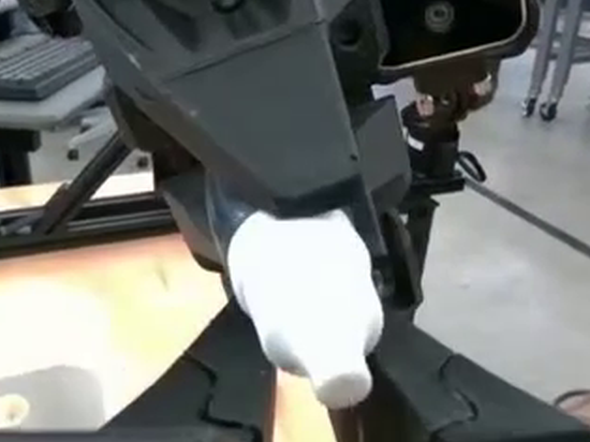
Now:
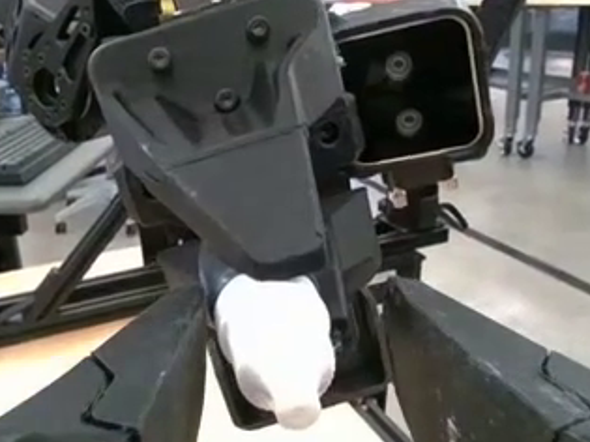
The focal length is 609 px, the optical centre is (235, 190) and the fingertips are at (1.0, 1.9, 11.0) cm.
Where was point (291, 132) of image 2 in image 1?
[308, 29]
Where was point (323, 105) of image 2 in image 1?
out of view
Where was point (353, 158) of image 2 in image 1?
[376, 62]
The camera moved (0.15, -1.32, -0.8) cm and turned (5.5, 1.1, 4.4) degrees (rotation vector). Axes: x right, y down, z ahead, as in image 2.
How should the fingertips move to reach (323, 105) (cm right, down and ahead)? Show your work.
Same point in image 1: out of view, so can't triangulate
Depth: about 14.4 cm
Right of the camera = (x - centre x) * depth / focal length = (323 - 235) * 14.4 / 609 = 2.1 cm
Down from the camera = (y - centre y) * depth / focal length = (105 - 190) * 14.4 / 609 = -2.0 cm
From the fingertips = (right, down, depth) - fingertips = (2.1, -2.0, 14.4) - (1.0, 1.9, 11.0) = (1.1, -3.9, 3.4) cm
Between the fingers? no
